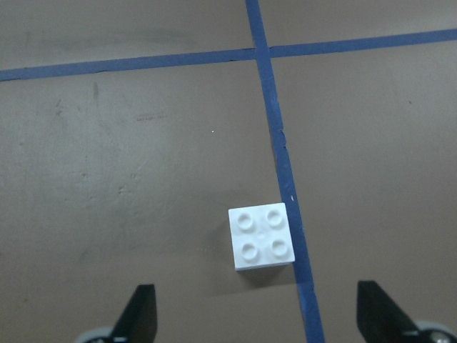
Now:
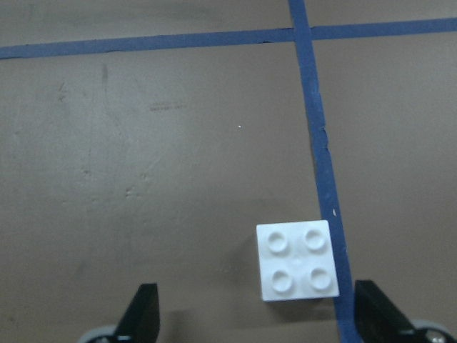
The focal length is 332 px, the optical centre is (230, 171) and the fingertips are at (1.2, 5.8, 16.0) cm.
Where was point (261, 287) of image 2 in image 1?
[234, 258]
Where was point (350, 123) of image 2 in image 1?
[304, 125]
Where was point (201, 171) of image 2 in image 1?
[181, 170]
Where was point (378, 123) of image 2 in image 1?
[326, 125]
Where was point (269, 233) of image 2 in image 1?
[238, 215]
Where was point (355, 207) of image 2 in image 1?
[309, 193]
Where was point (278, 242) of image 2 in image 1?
[246, 222]
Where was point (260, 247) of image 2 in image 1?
[232, 226]
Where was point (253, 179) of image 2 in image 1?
[226, 174]
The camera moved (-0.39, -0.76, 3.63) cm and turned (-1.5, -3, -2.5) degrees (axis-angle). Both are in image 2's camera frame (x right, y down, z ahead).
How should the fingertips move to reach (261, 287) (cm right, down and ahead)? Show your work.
Same point in image 1: (234, 258)
Lens distortion: small
Corrected for the turn = (234, 258) rotated by (1.5, 3, 2.5) degrees = (248, 249)
Parallax in y = 249 − 287 = -38 px
Pixels from centre = 249 − 171 = 78 px
Depth = (focal length × move down − pixels from centre × move ahead) / parallax = (332 × (-0.76) − 78 × 3.63) / (-38) = (-252.32 − 283.14) / (-38) = -535.46 / (-38) = 14.1 cm
Right of the camera = (x − centre x) × depth / focal length = (261 − 230) × 14.1 / 332 = 1.3 cm
Down from the camera = (y − centre y) × depth / focal length = (287 − 171) × 14.1 / 332 = 4.9 cm
From the fingertips = (right, down, depth) − fingertips = (1.3, 4.9, 14.1) − (1.2, 5.8, 16.0) = (0.1, -0.9, -1.9) cm
If I closed now, would that point be between the fingertips? maybe
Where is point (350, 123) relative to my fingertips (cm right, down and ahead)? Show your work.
Same point in image 1: (304, 125)
Lens distortion: small
Corrected for the turn = (304, 125) rotated by (1.5, 3, 2.5) degrees = (325, 119)
Parallax in x = 325 − 350 = -25 px
Pixels from centre = 325 − 230 = 95 px
Depth = (focal length × move right − pixels from centre × move ahead) / parallax = (332 × (-0.39) − 95 × 3.63) / (-25) = (-129.48 − 344.85) / (-25) = -474.33 / (-25) = 19.0 cm
Right of the camera = (x − centre x) × depth / focal length = (350 − 230) × 19.0 / 332 = 6.9 cm
Down from the camera = (y − centre y) × depth / focal length = (123 − 171) × 19.0 / 332 = -2.7 cm
From the fingertips = (right, down, depth) − fingertips = (6.9, -2.7, 19.0) − (1.2, 5.8, 16.0) = (5.7, -8.5, 3.0) cm
If I closed now, would that point be between the fingertips? no
